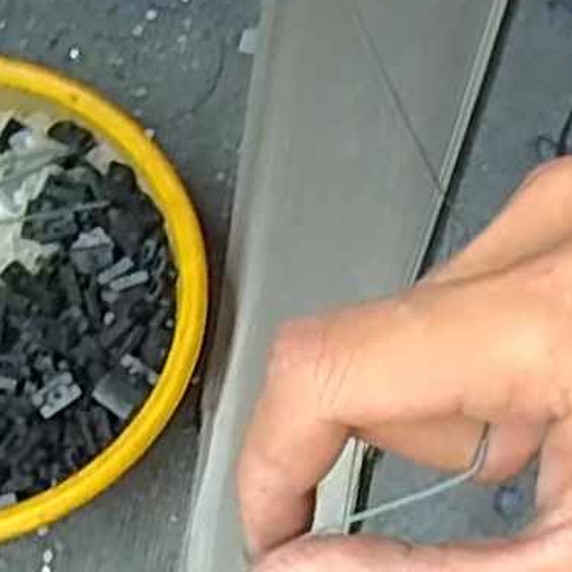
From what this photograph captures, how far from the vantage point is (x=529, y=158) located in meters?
0.621

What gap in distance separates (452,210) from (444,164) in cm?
2.6

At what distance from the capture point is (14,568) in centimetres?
53.7

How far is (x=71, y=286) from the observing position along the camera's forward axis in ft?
1.696

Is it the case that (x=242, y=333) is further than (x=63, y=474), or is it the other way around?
(x=242, y=333)

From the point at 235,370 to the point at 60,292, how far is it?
3.70 inches

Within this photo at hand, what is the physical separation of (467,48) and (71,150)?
24.2 cm

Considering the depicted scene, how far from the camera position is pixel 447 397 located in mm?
170

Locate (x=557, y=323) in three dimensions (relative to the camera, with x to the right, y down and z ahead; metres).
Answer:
(0.040, 0.006, 0.163)

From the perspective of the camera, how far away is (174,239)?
0.526 metres

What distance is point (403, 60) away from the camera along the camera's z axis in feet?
2.038

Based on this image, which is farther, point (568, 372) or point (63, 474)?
point (63, 474)

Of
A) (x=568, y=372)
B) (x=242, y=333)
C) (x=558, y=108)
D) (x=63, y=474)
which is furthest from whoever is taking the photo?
(x=558, y=108)

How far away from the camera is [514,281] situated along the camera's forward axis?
167 mm

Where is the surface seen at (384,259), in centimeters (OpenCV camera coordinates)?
(5.2, -1.4, 57.7)

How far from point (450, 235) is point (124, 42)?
218mm

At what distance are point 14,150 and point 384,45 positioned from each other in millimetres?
216

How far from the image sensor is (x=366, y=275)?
22.54 inches

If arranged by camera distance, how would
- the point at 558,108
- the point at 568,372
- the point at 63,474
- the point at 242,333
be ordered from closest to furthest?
the point at 568,372
the point at 63,474
the point at 242,333
the point at 558,108

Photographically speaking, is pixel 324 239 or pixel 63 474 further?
pixel 324 239

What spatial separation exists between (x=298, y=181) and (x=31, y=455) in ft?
0.633

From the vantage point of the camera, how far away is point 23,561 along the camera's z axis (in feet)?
1.764

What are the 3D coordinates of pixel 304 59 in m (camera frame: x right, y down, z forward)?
(0.010, -0.122, 0.592)
